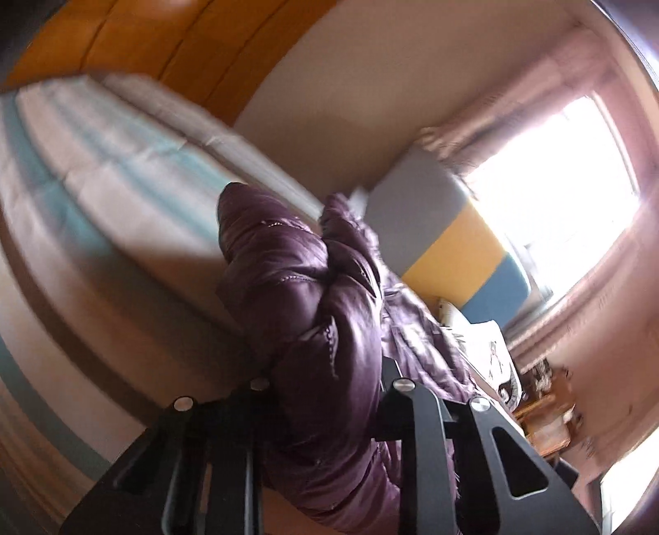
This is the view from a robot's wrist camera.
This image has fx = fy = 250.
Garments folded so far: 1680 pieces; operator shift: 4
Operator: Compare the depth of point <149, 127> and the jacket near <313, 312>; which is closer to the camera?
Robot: Of point <149, 127> and the jacket near <313, 312>, the lower depth value goes to the jacket near <313, 312>.
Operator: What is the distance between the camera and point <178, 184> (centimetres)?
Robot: From where the picture was taken, point <178, 184> is about 22.8 centimeters away.
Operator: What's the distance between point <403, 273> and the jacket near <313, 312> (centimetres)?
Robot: Point <403, 273> and the jacket near <313, 312> sit about 109.1 centimeters from each other.
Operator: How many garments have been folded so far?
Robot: So far, 1680 pieces have been folded.
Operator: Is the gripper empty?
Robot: No, it is holding a puffy purple item.
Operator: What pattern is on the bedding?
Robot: The bedding has a striped pattern.
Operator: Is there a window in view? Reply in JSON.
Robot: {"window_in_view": true}
